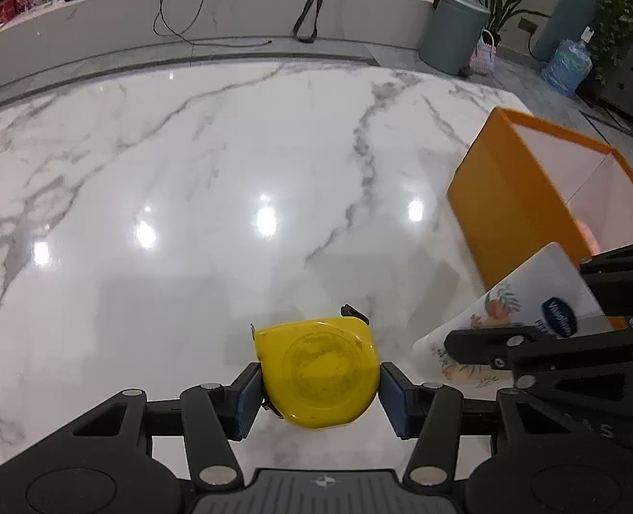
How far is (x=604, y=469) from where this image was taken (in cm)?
4.4

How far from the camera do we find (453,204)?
13.71 inches

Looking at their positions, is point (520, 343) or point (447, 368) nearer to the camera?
point (520, 343)

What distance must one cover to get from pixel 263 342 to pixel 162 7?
1642 millimetres

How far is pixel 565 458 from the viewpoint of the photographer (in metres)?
0.052

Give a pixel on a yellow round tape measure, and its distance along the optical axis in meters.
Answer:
(318,374), 0.141 meters

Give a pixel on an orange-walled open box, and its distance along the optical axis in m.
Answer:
(506, 206), 0.268 m

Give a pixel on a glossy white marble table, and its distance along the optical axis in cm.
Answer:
(179, 168), 32.5 cm

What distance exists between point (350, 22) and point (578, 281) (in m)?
1.751

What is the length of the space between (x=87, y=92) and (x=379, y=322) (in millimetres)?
484

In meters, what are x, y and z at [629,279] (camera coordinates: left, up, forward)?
(-0.136, -0.006, 0.111)

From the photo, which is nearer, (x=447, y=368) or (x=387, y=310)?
(x=447, y=368)

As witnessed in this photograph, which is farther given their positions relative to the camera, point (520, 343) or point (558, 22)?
point (558, 22)

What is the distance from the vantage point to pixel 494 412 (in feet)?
0.276

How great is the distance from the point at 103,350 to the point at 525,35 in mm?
2766

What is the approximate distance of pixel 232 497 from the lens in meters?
0.052

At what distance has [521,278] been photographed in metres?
0.141

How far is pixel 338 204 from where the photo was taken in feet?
1.073

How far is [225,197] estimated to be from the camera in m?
0.311

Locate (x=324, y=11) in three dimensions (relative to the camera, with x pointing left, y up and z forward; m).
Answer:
(-0.028, 1.145, 1.383)
